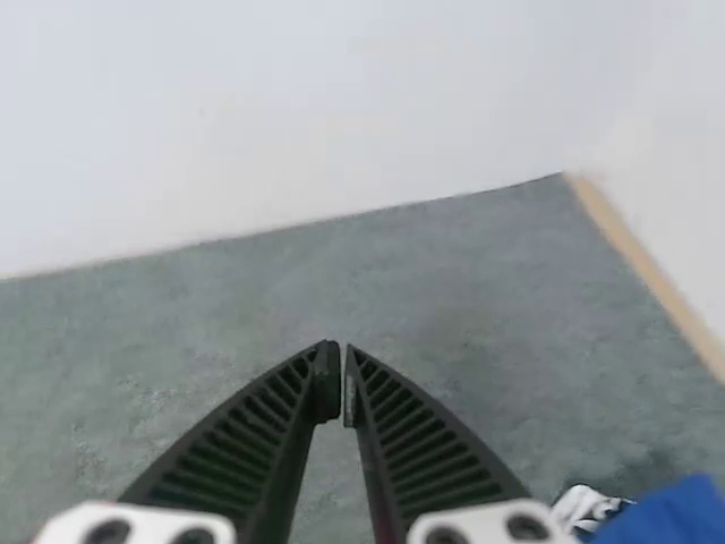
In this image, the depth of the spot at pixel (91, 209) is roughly 42 cm.
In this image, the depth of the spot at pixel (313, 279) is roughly 47 cm.
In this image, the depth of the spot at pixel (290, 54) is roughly 37 cm.
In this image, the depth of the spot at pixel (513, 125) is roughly 50 cm.
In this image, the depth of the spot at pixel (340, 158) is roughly 46 cm.
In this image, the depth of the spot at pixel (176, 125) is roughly 39 cm.
